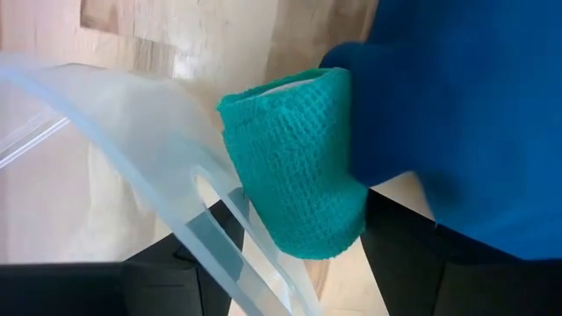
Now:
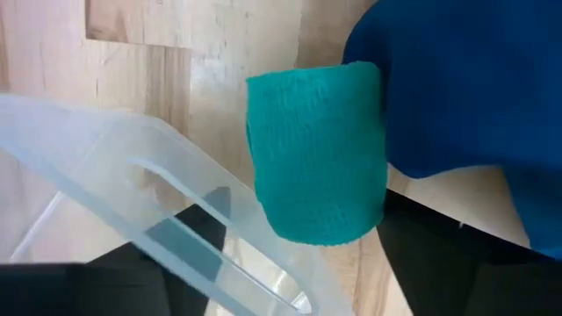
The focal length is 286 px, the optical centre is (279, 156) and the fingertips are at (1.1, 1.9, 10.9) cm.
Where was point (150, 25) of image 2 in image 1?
[140, 21]
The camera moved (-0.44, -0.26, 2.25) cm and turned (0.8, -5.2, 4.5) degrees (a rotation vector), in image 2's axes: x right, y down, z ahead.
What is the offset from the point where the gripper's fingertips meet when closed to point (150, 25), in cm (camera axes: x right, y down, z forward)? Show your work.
Match in image 1: (140, 21)
Lens distortion: small
Corrected for the turn = (140, 21) rotated by (-0.8, 5.2, -4.5) degrees = (162, 41)
Parallax in y = 41 - 25 = 16 px
Pixels from centre = 41 - 156 = -115 px
Depth = (focal length · move down - pixels from centre · move ahead) / parallax = (286 · (-0.26) - (-115) · 2.25) / 16 = (-74.36 - (-258.75)) / 16 = 184.39 / 16 = 11.5 cm
Right of the camera = (x - centre x) · depth / focal length = (150 - 279) · 11.5 / 286 = -5.2 cm
Down from the camera = (y - centre y) · depth / focal length = (25 - 156) · 11.5 / 286 = -5.3 cm
From the fingertips = (right, down, depth) - fingertips = (-5.2, -5.3, 11.5) - (1.1, 1.9, 10.9) = (-6.3, -7.2, 0.6) cm
Would the fingertips close on that exact spot? no
